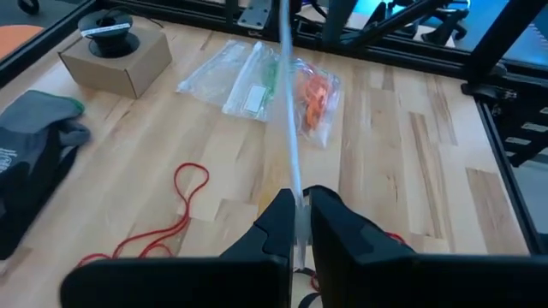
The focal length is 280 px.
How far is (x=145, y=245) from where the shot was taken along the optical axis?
0.937 feet

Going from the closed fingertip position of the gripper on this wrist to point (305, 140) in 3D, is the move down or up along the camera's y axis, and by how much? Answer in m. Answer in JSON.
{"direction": "up", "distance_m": 0.041}

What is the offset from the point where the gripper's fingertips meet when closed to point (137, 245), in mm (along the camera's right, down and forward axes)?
(-153, 73, 175)

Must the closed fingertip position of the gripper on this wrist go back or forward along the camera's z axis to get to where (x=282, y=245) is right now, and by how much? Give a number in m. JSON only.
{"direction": "back", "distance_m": 0.047}

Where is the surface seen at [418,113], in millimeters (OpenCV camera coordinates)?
(230, -70, 447)

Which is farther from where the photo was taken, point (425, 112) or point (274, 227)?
point (425, 112)

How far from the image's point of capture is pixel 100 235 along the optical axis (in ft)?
0.94

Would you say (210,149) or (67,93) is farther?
(67,93)

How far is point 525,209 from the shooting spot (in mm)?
353

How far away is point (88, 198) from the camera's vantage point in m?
0.31

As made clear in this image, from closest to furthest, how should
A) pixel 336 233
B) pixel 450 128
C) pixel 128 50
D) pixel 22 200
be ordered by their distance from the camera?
1. pixel 336 233
2. pixel 22 200
3. pixel 128 50
4. pixel 450 128

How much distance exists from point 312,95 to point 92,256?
351 mm

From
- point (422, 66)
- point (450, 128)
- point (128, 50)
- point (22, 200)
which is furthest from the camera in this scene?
point (422, 66)

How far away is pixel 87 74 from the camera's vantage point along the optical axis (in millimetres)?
394

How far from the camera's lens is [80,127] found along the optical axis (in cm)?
35.5

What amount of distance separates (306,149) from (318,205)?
11.69 inches

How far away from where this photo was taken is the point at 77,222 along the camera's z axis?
0.960ft

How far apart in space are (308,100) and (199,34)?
263 millimetres

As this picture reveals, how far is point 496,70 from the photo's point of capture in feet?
1.60

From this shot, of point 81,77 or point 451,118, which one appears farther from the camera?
point 451,118

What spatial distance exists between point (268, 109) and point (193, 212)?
182 mm

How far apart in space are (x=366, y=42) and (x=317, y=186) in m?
0.31

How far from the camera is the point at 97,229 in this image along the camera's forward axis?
0.29 m

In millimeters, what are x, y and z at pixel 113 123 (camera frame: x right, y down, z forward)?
(-223, -45, 378)

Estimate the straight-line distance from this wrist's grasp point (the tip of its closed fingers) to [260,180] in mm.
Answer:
237

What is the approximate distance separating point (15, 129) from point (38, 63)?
0.17 m

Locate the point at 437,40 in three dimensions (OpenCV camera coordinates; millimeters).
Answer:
(329, -235, 557)
